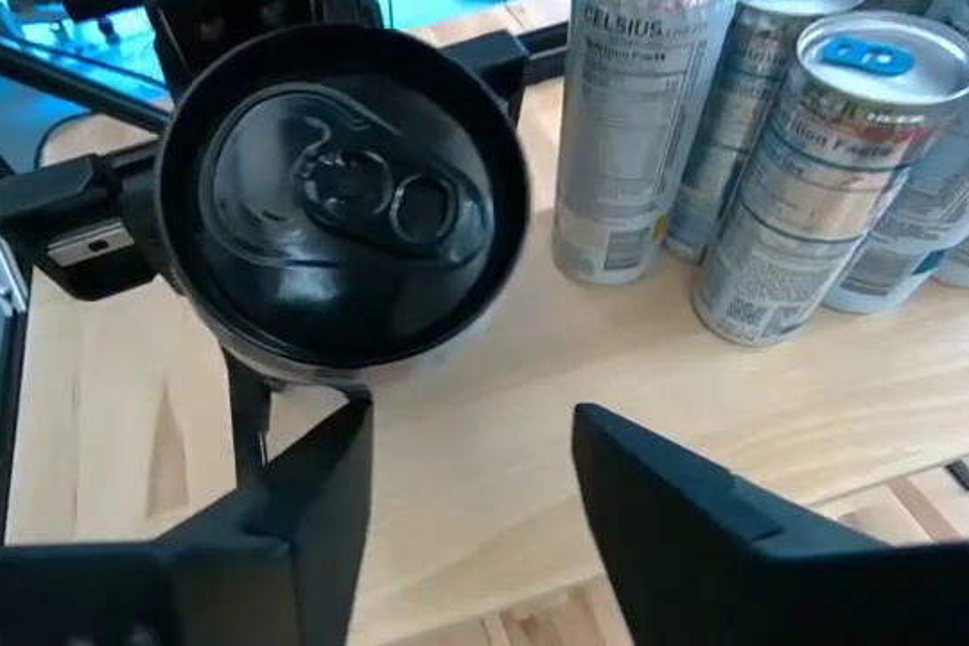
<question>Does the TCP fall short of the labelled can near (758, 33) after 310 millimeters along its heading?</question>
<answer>No</answer>
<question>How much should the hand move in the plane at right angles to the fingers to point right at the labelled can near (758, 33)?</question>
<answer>You'd go 107 millimeters to the right and 81 millimeters up.</answer>
